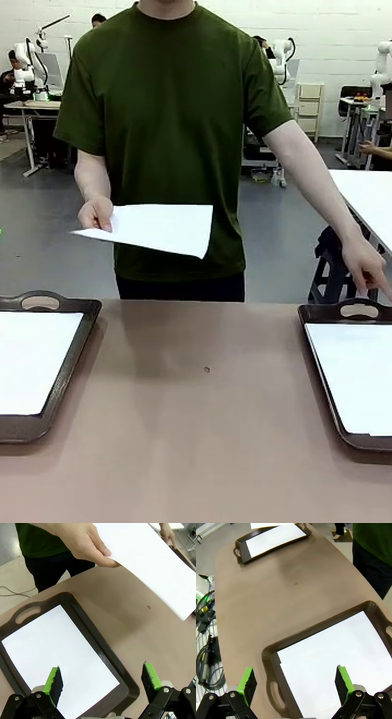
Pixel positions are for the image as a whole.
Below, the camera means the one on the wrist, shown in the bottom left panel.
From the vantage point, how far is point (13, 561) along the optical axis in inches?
54.50

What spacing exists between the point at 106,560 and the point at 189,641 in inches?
20.40

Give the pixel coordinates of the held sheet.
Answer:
(156, 564)

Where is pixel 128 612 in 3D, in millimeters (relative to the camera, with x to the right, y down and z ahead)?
(107, -29, 504)

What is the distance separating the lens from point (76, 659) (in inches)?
15.69

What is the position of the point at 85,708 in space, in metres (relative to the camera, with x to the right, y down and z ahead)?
(-0.034, 0.241, 0.358)

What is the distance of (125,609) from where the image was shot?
504 millimetres

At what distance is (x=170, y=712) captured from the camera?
572 mm

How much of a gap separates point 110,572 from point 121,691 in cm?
41.9

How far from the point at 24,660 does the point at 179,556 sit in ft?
3.022

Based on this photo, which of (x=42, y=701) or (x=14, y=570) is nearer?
(x=42, y=701)

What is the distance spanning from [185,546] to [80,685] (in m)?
3.441

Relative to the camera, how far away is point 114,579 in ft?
1.751

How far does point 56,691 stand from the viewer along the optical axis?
11.9 centimetres

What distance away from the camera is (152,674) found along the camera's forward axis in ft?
0.411

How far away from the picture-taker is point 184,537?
8.958 feet

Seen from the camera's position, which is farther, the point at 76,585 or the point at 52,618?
the point at 76,585

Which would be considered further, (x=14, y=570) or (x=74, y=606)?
(x=14, y=570)
